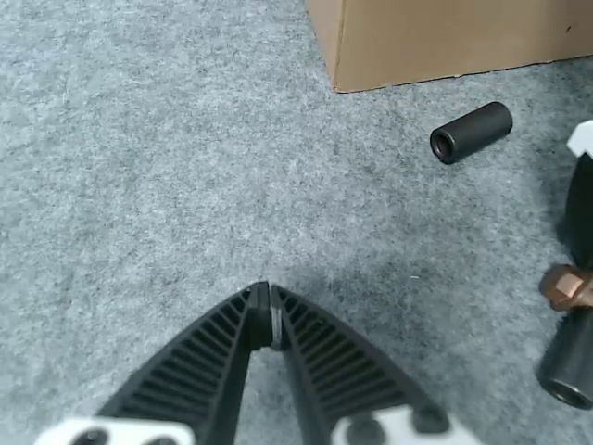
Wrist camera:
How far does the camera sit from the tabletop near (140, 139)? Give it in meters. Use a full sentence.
The camera sees the tabletop near (140, 139) at a depth of 0.208 meters.
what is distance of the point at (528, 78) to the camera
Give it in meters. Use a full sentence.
The point at (528, 78) has a depth from the camera of 0.226 meters.
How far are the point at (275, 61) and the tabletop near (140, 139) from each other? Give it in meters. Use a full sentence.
The distance of the point at (275, 61) from the tabletop near (140, 139) is about 0.084 meters.
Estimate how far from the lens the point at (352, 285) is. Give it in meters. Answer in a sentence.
The camera's distance to the point at (352, 285) comes out to 0.178 meters.
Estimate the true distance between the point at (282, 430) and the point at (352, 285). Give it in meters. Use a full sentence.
A straight line from the point at (282, 430) to the point at (352, 285) would be 0.062 meters long.
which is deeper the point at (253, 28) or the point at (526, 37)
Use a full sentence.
Of the pair the point at (253, 28) and the point at (526, 37), the one farther out is the point at (253, 28).
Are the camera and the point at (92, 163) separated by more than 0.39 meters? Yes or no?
no
